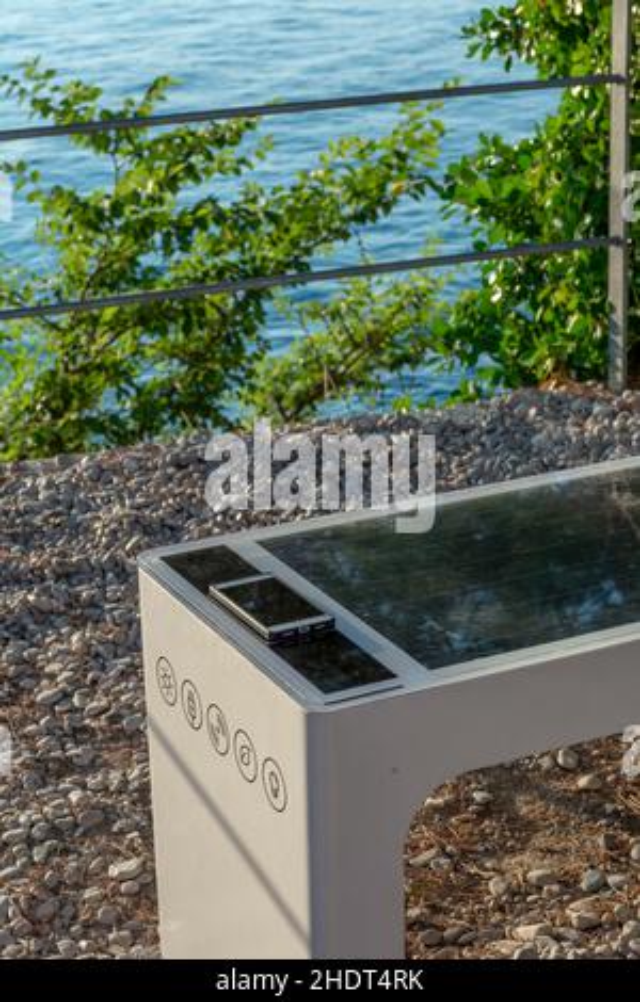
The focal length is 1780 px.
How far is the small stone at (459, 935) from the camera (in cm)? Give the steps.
Opposite edges: (442, 933), (475, 933)
Physical size parallel to the image plane ~ 4.2 cm
Size in the image = 475 - 442 = 33 px
Depth = focal length * physical size / size in the image = 1780 * 4.2 / 33 = 226.5 cm
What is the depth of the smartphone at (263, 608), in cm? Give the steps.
Opposite edges: (209, 586), (333, 624)
Physical size parallel to the image plane ~ 13.8 cm
Size in the image = sqrt((333 - 209)**2 + (624 - 586)**2) = 130 px
Depth = focal length * physical size / size in the image = 1780 * 13.8 / 130 = 189.0 cm
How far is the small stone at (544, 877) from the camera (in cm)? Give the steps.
Opposite edges: (527, 882), (555, 873)
Physical size parallel to the image plane ~ 4.0 cm
Size in the image = sqrt((555 - 527)**2 + (882 - 873)**2) = 29 px
Depth = focal length * physical size / size in the image = 1780 * 4.0 / 29 = 245.5 cm
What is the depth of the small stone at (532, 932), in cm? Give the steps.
Opposite edges: (513, 934), (551, 930)
Physical size parallel to the image plane ~ 4.9 cm
Size in the image = sqrt((551 - 513)**2 + (934 - 930)**2) = 38 px
Depth = focal length * physical size / size in the image = 1780 * 4.9 / 38 = 229.5 cm
